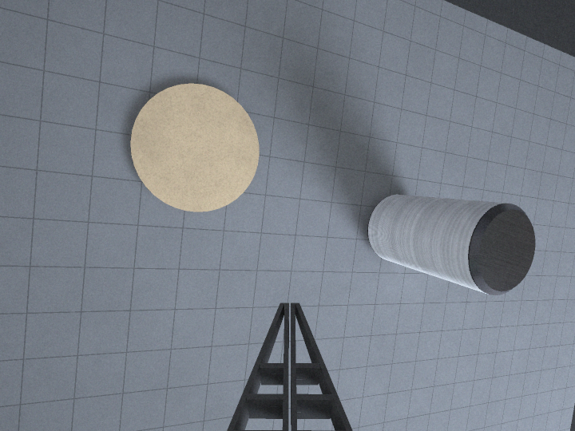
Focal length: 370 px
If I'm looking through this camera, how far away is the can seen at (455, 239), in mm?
256

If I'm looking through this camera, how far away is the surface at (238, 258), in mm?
305

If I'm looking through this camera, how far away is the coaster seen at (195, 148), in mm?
277

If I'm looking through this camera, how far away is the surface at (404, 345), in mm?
389

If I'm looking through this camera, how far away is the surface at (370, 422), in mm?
382

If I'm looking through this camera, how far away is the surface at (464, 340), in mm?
426

